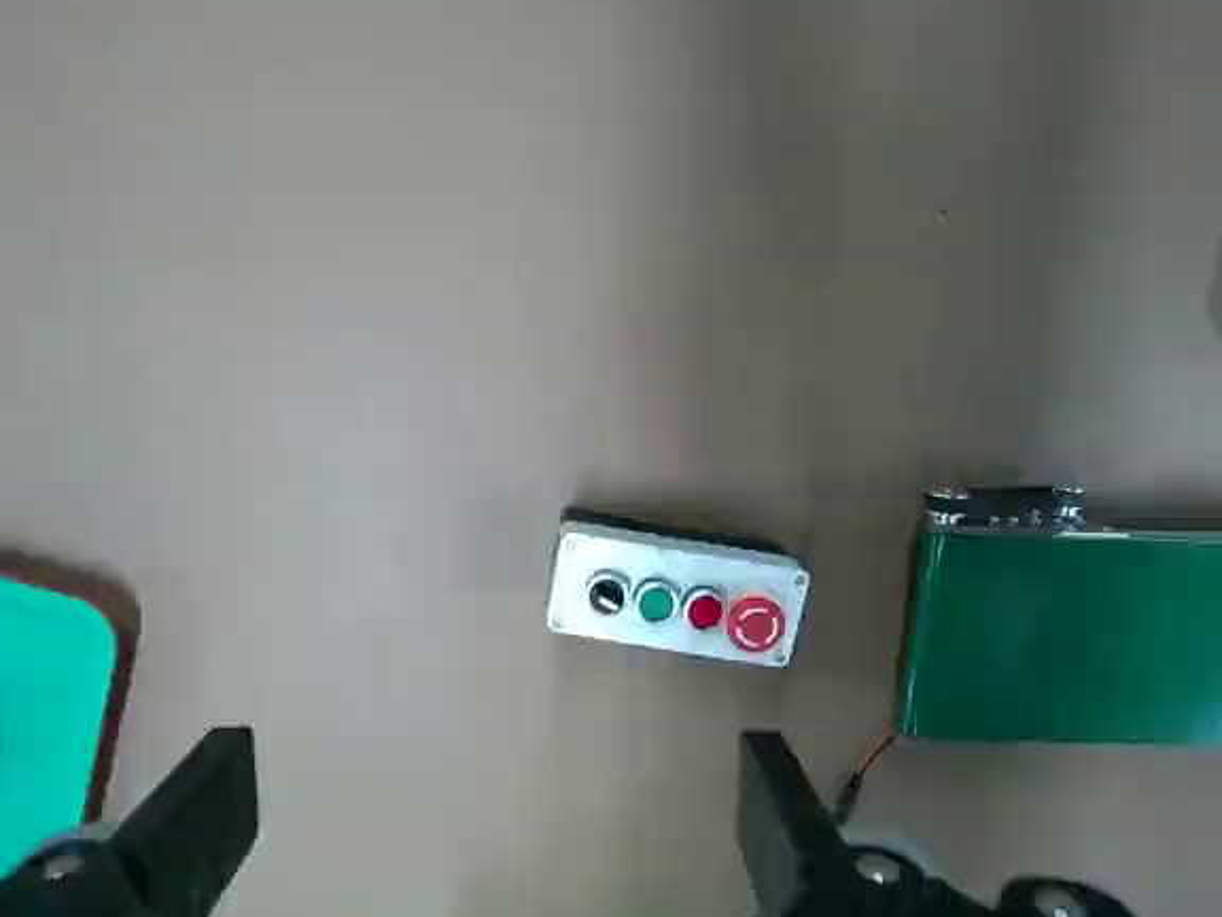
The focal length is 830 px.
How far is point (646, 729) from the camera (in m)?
0.650
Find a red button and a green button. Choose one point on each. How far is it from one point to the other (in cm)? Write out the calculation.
Red button: at (758, 623), depth: about 54.3 cm
Green button: at (654, 597), depth: about 54.8 cm
Difference in the image plane: about 7.0 cm
Depth difference = 54.8 - 54.3 = 0.5 cm
Total distance = sqrt(difference in the image plane^2 + depth difference^2) = sqrt(7.0^2 + 0.5^2) = 7.0 cm
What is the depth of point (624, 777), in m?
0.659
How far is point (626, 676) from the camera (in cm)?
64.2
